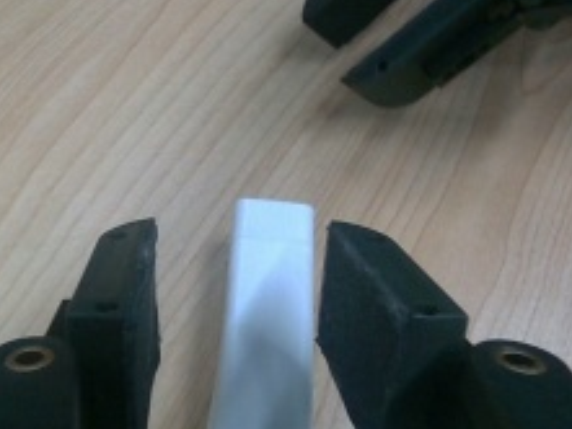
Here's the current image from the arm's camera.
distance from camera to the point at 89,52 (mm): 188
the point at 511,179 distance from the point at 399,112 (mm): 39
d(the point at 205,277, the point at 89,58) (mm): 93
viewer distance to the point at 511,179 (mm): 179
